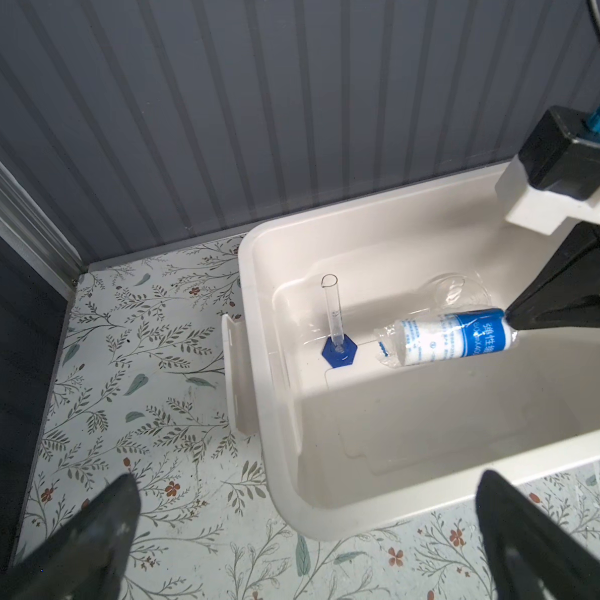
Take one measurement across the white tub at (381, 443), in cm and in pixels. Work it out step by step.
Real size ≈ 24.2 cm
Opposite edges: (456, 175), (547, 474)
Apparent size = sqrt((547 - 456)^2 + (474 - 175)^2) = 313 px
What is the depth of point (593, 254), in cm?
19.9
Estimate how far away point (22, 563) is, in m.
0.065
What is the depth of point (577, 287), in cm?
21.0
